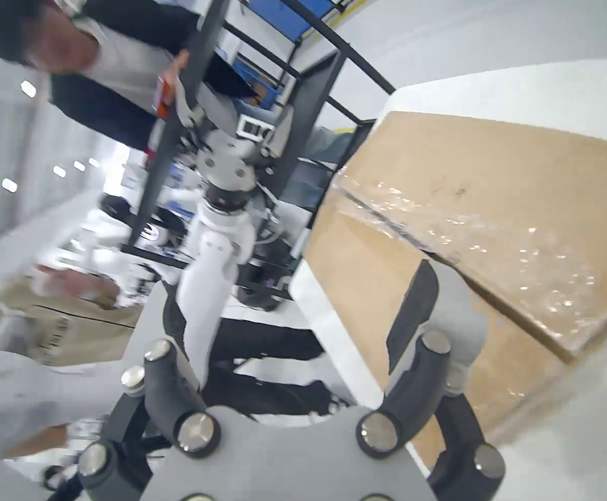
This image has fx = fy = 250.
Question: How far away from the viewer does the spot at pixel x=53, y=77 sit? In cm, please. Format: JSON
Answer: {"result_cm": 58.6}

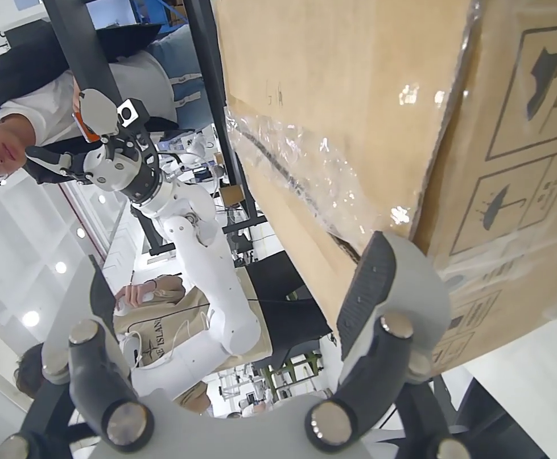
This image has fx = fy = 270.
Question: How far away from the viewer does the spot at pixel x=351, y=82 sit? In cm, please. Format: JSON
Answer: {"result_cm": 11.0}

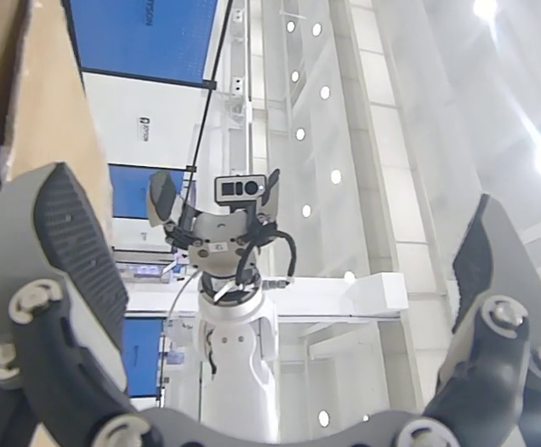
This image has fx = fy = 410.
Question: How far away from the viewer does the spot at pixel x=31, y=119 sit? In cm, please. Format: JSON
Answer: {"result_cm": 14.5}

